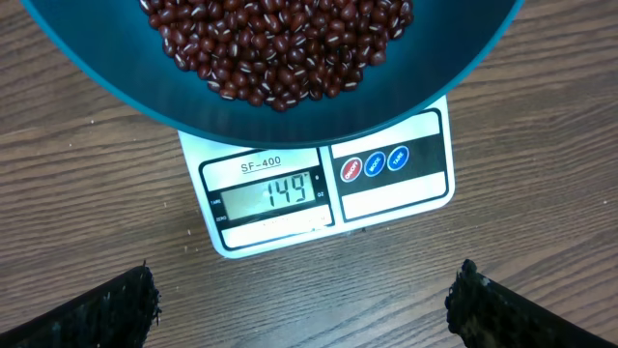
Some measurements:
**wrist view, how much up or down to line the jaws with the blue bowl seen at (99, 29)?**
Up 3 inches.

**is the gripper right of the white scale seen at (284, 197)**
Yes.

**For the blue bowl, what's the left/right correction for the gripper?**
Left 3 inches.

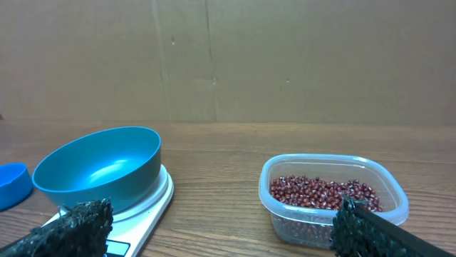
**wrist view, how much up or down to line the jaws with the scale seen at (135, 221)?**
Down 7 inches.

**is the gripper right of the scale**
Yes.

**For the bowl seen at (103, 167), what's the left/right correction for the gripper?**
Left 8 inches.

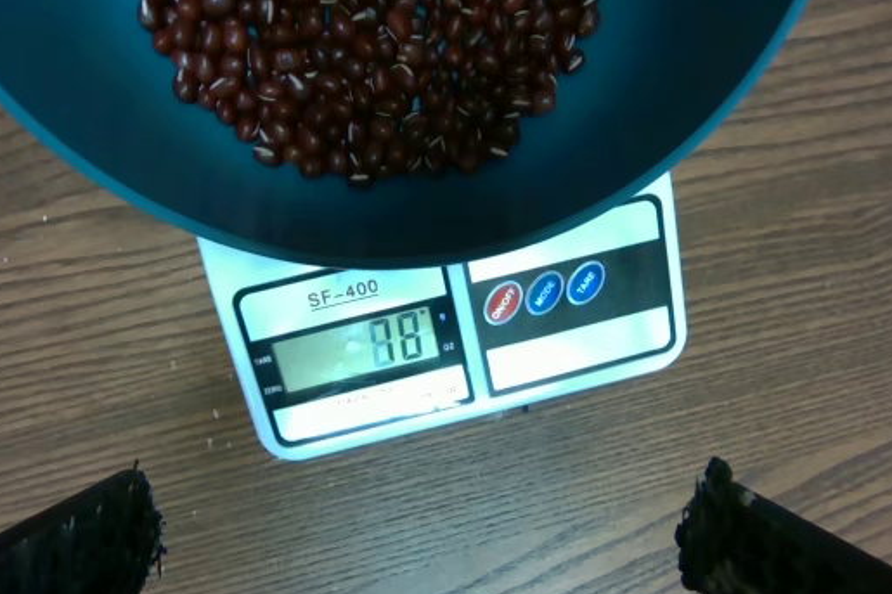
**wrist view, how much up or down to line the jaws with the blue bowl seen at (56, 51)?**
Up 3 inches.

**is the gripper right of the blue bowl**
Yes.

